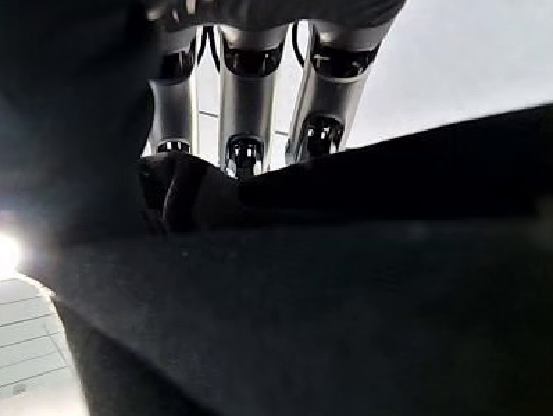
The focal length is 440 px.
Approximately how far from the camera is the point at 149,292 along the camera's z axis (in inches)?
2.55

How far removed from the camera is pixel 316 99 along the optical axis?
13.6 cm

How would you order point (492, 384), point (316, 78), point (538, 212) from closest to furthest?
point (492, 384) → point (538, 212) → point (316, 78)

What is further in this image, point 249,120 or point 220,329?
point 249,120

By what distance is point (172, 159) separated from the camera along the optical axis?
0.107 meters

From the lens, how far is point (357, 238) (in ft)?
0.208

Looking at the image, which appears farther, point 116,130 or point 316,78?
point 316,78

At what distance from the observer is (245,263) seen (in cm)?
6.4

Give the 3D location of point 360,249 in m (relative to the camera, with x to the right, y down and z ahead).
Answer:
(0.011, 0.006, 0.062)

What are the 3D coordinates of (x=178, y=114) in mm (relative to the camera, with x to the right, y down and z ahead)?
(-31, -29, 138)

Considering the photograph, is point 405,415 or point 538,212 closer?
point 405,415

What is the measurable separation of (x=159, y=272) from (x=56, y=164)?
0.023 meters

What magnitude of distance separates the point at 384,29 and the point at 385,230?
7.2 centimetres

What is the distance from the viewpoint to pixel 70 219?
7.2cm

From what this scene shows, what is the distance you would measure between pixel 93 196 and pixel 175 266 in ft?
0.063

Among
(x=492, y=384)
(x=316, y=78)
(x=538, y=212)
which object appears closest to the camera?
(x=492, y=384)

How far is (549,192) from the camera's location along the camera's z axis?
0.073 metres

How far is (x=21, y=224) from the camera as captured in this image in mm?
70

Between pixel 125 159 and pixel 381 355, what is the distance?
4.9cm

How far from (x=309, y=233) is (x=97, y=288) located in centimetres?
3.6

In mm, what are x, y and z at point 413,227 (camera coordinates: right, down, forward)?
(18, 3, 63)

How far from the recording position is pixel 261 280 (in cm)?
6.2
